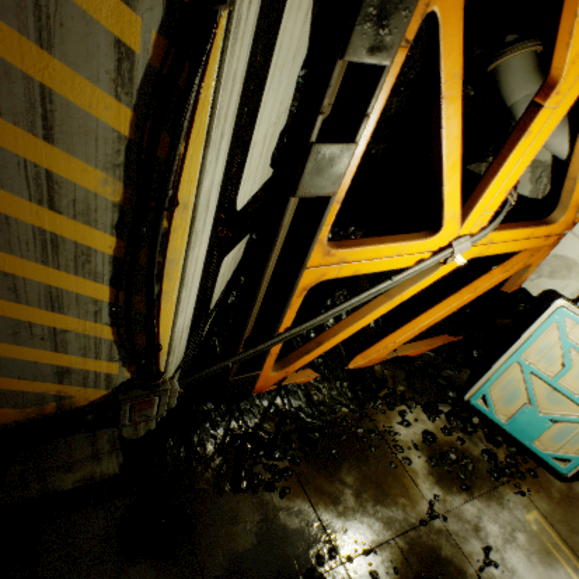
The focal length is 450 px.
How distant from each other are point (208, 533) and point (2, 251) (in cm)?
361

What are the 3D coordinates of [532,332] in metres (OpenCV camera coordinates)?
(3.28, 0.62, 6.64)

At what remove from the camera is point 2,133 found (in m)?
2.31

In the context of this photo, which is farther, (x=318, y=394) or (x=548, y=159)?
(x=548, y=159)

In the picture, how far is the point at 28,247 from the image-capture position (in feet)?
9.28

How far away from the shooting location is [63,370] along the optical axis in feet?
12.5

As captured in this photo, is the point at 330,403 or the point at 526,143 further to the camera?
the point at 330,403

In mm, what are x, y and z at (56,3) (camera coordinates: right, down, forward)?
(-1117, -1361, 2077)

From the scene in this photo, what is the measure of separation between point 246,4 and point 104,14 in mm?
845

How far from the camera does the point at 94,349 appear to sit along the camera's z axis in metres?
3.81

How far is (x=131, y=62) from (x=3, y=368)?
8.56 feet

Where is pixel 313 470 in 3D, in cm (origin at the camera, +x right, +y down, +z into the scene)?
(27, 229, 564)

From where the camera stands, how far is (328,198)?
3964 mm

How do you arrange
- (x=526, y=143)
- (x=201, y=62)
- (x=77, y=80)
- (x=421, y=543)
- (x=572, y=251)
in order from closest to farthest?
(x=77, y=80) < (x=201, y=62) < (x=526, y=143) < (x=421, y=543) < (x=572, y=251)

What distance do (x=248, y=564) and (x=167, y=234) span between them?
357cm

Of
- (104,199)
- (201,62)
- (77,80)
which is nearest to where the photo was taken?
(77,80)

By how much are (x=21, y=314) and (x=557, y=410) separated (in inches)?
267

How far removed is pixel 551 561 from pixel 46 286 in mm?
6554

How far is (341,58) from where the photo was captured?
306 centimetres

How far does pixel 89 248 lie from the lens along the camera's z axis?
10.1 feet

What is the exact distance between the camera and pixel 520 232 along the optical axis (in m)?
6.31

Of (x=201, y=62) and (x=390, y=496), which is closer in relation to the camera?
(x=201, y=62)

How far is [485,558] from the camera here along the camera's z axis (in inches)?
215
